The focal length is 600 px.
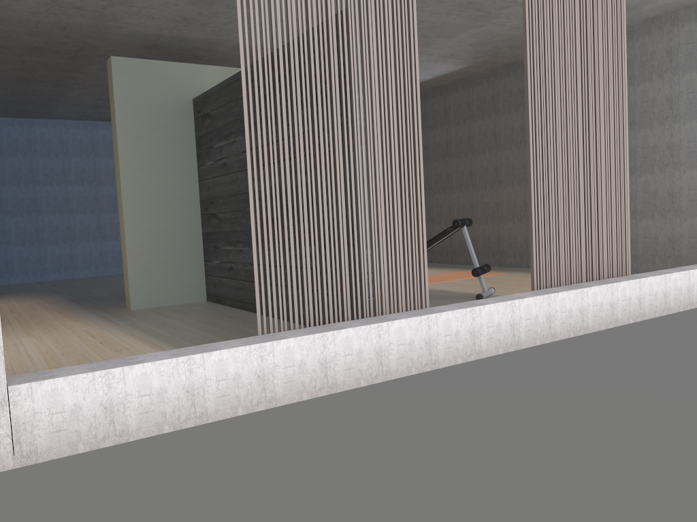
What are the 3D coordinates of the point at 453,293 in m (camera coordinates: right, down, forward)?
(1.05, 0.33, 6.03)

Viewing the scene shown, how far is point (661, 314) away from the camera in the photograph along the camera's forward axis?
455 centimetres

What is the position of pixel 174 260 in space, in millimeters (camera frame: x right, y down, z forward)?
(-1815, -4, 6299)

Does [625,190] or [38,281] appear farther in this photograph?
[38,281]

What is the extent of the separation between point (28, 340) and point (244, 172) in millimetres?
2206

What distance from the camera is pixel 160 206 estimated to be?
620cm

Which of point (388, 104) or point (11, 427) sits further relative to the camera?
point (388, 104)

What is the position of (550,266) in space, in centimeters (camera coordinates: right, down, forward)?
(140, 4, 418)

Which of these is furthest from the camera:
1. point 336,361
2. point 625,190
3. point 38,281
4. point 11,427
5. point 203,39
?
point 38,281

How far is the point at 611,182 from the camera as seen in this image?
450cm

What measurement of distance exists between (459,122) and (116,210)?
20.7 ft

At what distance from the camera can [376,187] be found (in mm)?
3359

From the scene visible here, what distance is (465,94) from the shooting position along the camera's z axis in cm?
893

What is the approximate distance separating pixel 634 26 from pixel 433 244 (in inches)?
138

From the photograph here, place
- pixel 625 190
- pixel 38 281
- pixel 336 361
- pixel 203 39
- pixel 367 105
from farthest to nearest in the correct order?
pixel 38 281
pixel 203 39
pixel 625 190
pixel 367 105
pixel 336 361

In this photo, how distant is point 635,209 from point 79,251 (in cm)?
888

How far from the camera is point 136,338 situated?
14.8 feet

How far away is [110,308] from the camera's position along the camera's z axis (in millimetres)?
6270

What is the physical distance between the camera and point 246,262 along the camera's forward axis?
5.50 m

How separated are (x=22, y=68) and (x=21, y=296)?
2920 millimetres

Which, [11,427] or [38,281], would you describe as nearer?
[11,427]

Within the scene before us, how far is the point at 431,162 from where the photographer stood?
31.8 feet

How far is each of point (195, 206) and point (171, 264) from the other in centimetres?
66
